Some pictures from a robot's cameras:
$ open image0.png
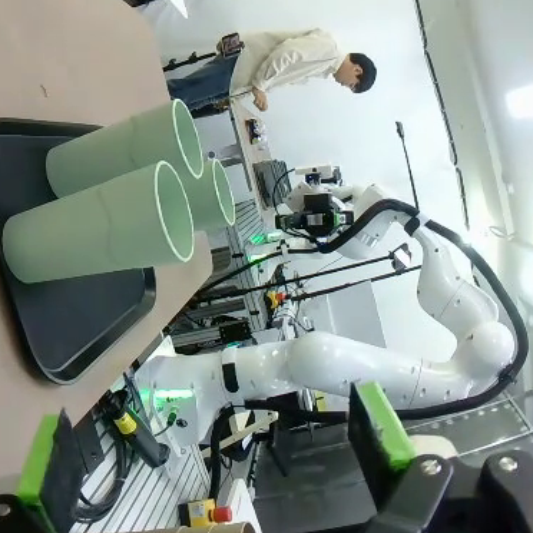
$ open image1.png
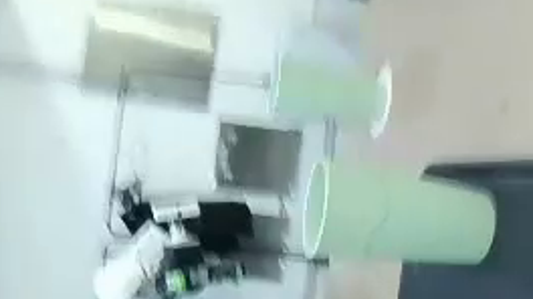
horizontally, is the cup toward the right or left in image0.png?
Left.
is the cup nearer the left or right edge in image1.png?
Right.
